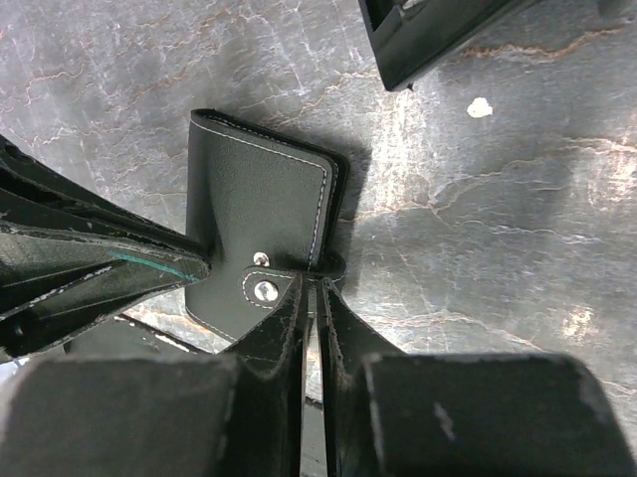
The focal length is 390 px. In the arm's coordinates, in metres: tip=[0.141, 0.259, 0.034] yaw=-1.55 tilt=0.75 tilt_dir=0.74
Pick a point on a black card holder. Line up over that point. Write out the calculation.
Black card holder: pixel (266, 189)
Where the gripper would land: (335, 268)
Error right in the image ≈ -0.023 m
Error up in the image ≈ 0.034 m
Image right, in the arm's axes = (cos(yaw), sin(yaw)) = (cos(-1.55), sin(-1.55)) = (0.021, -1.000)
Image up, in the arm's axes = (-sin(yaw), cos(yaw)) = (1.000, 0.021)
Move = error right * image right + error up * image up = -0.023 * (0.021, -1.000) + 0.034 * (1.000, 0.021) = (0.034, 0.024) m
Goal = tip + move = (0.141, 0.259) + (0.034, 0.024) = (0.175, 0.283) m
Distance to move = sqrt(0.034^2 + 0.024^2) = 0.042 m
Lined up already (within 0.02 m)? 0.042 >= 0.02, so no
